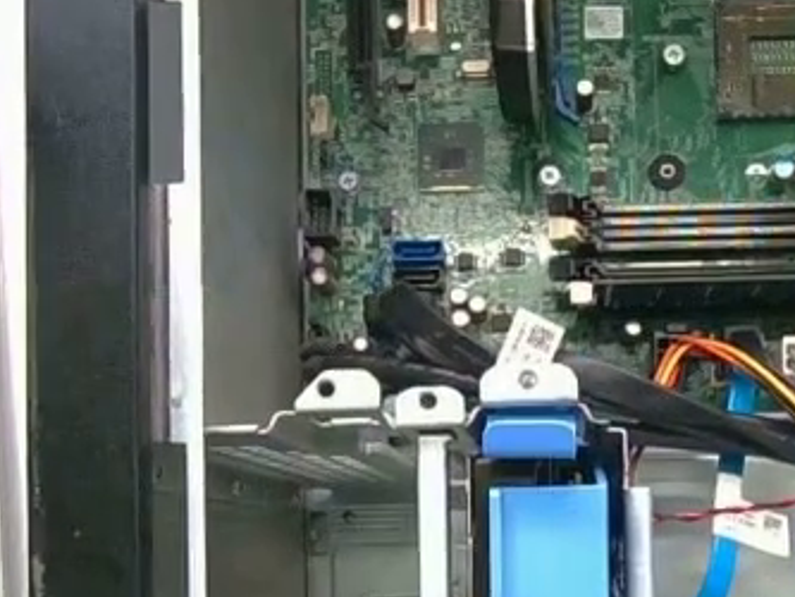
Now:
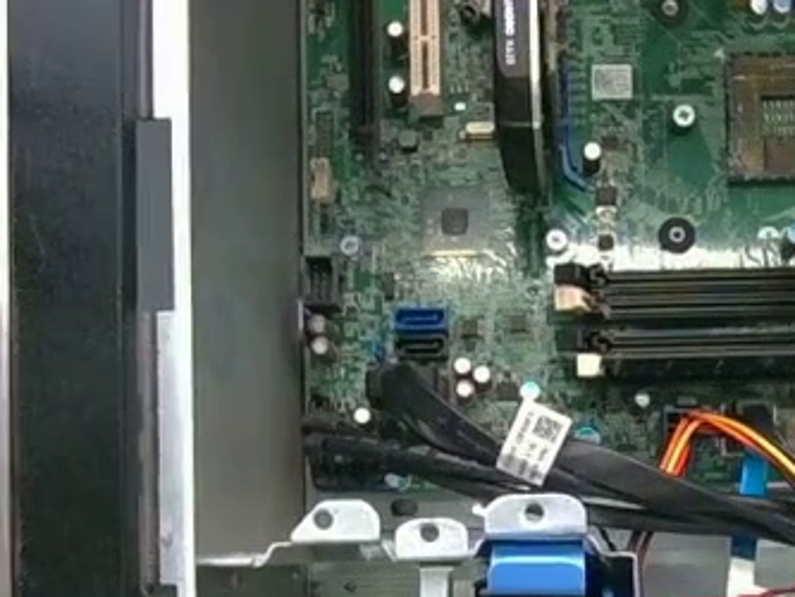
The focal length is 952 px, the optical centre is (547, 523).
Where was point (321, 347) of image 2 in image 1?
[320, 277]
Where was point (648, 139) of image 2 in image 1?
[638, 78]
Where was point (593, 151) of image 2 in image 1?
[586, 88]
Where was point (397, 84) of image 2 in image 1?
[395, 21]
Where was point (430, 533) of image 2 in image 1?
[429, 401]
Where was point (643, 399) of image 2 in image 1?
[634, 328]
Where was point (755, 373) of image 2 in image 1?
[743, 304]
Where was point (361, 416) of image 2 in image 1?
[360, 345]
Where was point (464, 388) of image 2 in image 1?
[460, 317]
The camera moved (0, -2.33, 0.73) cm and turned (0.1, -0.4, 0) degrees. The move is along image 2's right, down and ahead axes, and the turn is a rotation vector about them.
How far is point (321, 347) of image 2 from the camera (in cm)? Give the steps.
Same point in image 1: (320, 277)
Lens distortion: small
Without the rotation = (320, 277) rotated by (-0.1, 0.4, 0) degrees = (327, 279)
Shift in y = 279 - 347 = -68 px
Pixels from centre = 279 - 523 = -244 px
Depth = (focal length * move down - pixels from centre * move ahead) / shift = (952 * (-2.33) - (-244) * 0.73) / (-68) = (-2218.16 - (-178.12)) / (-68) = -2040.04 / (-68) = 30.0 cm
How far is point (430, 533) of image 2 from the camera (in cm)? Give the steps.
Same point in image 1: (429, 401)
Lens distortion: small
Without the rotation = (429, 401) rotated by (-0.1, 0.4, 0) degrees = (436, 403)
Shift in y = 403 - 533 = -130 px
Pixels from centre = 403 - 523 = -120 px
Depth = (focal length * move down - pixels from centre * move ahead) / shift = (952 * (-2.33) - (-120) * 0.73) / (-130) = (-2218.16 - (-87.6)) / (-130) = -2130.56 / (-130) = 16.4 cm
